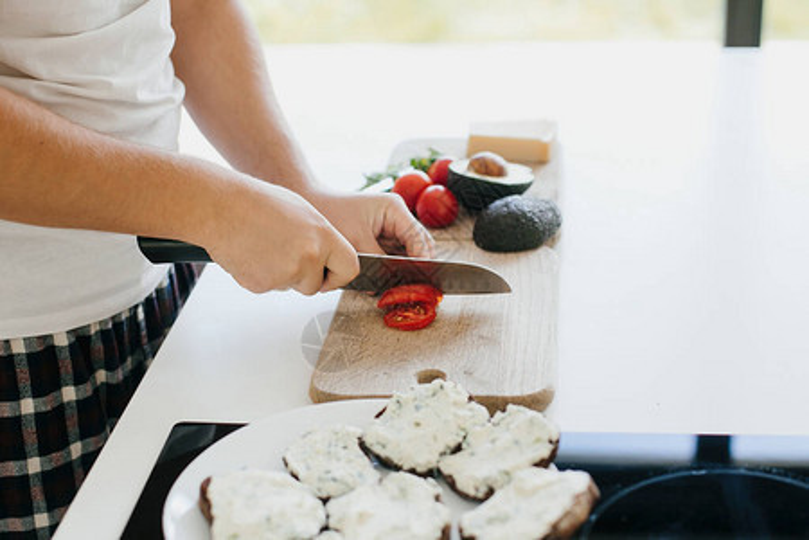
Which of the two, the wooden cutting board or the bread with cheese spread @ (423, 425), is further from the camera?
wooden cutting board
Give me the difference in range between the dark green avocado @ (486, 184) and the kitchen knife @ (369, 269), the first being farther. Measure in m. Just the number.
0.24
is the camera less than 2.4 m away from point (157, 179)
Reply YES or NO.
YES
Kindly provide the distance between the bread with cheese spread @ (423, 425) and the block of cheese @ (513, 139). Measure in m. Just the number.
0.62
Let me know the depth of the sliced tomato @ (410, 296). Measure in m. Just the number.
1.30
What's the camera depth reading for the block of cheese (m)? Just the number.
1.64
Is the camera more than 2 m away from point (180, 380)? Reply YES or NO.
NO
